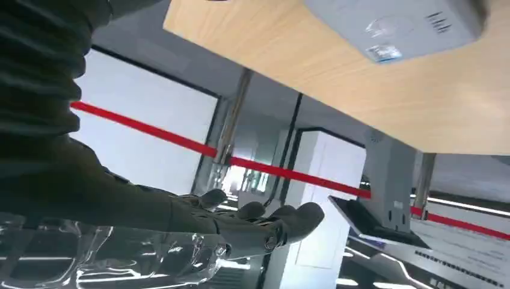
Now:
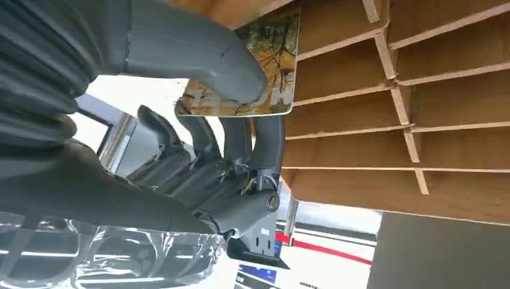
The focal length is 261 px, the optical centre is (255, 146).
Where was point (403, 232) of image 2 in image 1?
out of view
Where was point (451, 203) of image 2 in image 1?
out of view
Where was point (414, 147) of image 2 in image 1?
out of view
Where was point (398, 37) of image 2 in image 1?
out of view
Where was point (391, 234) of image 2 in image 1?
out of view
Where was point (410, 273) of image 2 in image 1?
out of view
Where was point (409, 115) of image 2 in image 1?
out of view
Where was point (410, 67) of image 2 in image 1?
out of view
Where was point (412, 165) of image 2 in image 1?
out of view
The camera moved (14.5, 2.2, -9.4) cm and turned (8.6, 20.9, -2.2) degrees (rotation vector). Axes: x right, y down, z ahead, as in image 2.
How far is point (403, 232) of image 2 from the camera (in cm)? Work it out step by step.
Match in image 1: out of view, so can't triangulate
Estimated depth ≈ 25.5 cm
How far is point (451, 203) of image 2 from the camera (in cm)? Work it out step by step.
Match in image 1: out of view, so can't triangulate
Estimated depth ≈ 14.2 cm
